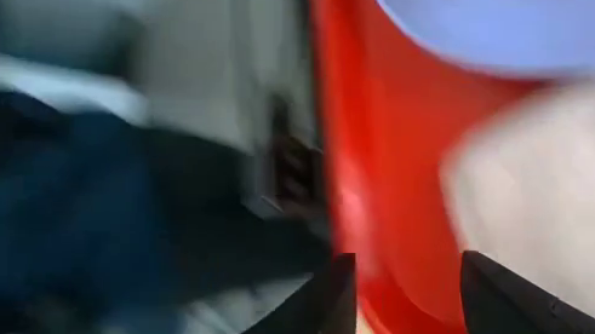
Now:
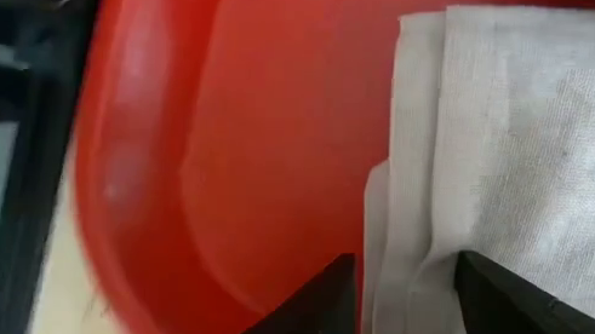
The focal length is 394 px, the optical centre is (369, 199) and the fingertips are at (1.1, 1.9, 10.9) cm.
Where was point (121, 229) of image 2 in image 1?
[374, 298]
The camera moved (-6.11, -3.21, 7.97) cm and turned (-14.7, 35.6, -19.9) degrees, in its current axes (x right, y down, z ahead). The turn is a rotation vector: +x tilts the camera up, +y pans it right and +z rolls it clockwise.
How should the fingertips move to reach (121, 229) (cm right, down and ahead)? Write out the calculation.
In image 1: (374, 298)
Lens distortion: small
Without the rotation = (374, 298) rotated by (14.7, -35.6, 19.9) degrees = (78, 149)
Disparity in y = 149 − 229 = -80 px
Pixels from centre = 149 − 199 = -50 px
Depth = (focal length × move down − pixels from centre × move ahead) / disparity = (394 × (-3.21) − (-50) × 7.97) / (-80) = (-1264.74 − (-398.5)) / (-80) = -866.24 / (-80) = 10.8 cm
Right of the camera = (x − centre x) × depth / focal length = (121 − 369) × 10.8 / 394 = -6.8 cm
Down from the camera = (y − centre y) × depth / focal length = (229 − 199) × 10.8 / 394 = 0.8 cm
From the fingertips = (right, down, depth) − fingertips = (-6.8, 0.8, 10.8) − (1.1, 1.9, 10.9) = (-7.9, -1.1, -0.1) cm
Between the fingers? no
